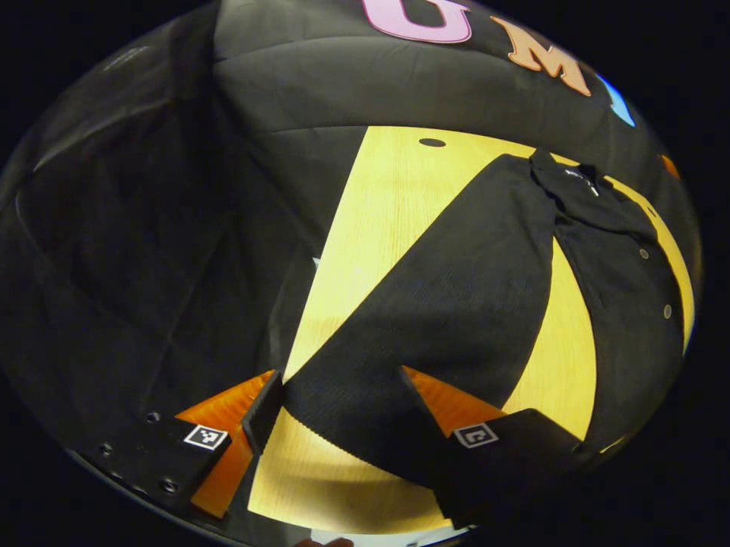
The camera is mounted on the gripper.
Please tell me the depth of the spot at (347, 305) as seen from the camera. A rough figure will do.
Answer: 177 mm
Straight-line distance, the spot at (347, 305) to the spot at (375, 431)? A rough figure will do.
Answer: 103 mm
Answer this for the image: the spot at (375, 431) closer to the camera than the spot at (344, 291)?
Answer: Yes
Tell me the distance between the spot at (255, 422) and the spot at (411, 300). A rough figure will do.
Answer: 135 mm
